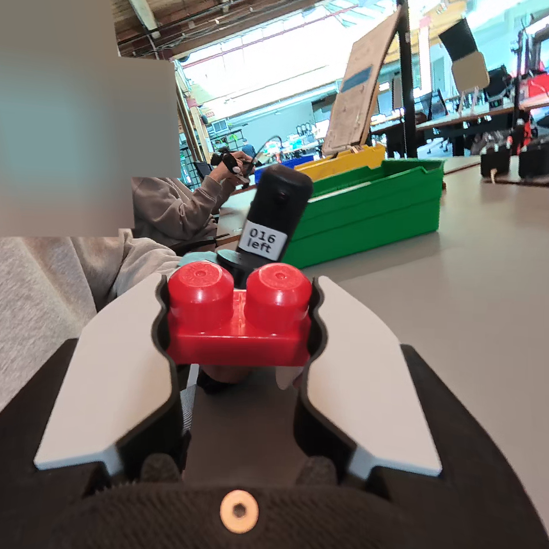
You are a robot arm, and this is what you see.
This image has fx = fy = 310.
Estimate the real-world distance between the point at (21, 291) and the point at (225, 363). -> 21.2 cm
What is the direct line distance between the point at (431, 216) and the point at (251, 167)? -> 90.2 cm
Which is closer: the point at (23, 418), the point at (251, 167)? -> The point at (23, 418)
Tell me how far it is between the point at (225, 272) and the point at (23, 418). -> 8.1 cm
